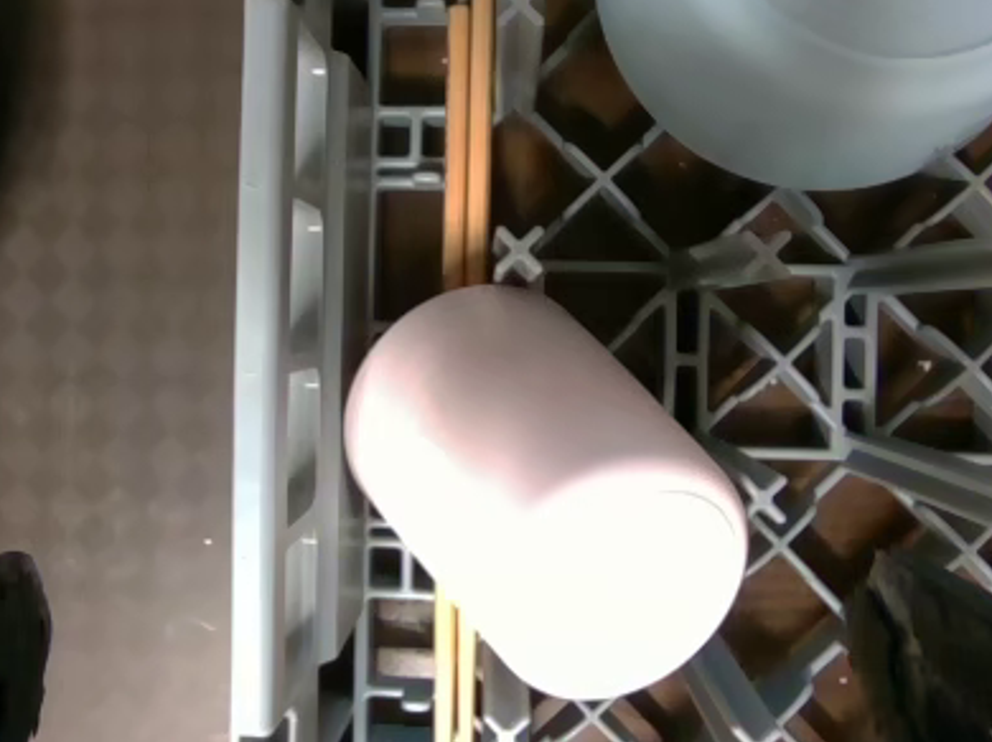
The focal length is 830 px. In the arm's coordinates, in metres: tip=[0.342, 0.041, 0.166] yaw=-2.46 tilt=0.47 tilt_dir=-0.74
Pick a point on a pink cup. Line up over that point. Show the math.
Pink cup: pixel (560, 504)
Where the gripper would land: (464, 511)
Offset right in the image ≈ 0.018 m
Offset up in the image ≈ 0.002 m
Image right, in the arm's axes = (cos(yaw), sin(yaw)) = (cos(-2.46), sin(-2.46)) = (-0.777, -0.630)
Image up, in the arm's axes = (-sin(yaw), cos(yaw)) = (0.630, -0.777)
Move = offset right × image right + offset up × image up = 0.018 × (-0.777, -0.630) + 0.002 × (0.630, -0.777) = (-0.013, -0.013) m
New position = tip + move = (0.342, 0.041) + (-0.013, -0.013) = (0.329, 0.028) m
Distance to move = √((-0.013)² + (-0.013)²) = 0.018 m
Lined up before the move (within 0.02 m)? 0.018 < 0.02, so yes
